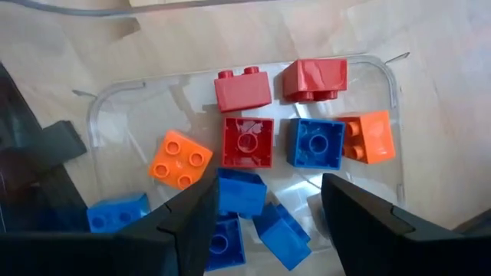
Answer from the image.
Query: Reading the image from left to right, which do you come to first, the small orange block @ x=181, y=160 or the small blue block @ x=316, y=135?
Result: the small orange block
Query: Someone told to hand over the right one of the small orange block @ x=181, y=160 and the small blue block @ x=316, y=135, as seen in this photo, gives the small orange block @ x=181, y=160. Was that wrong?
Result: yes
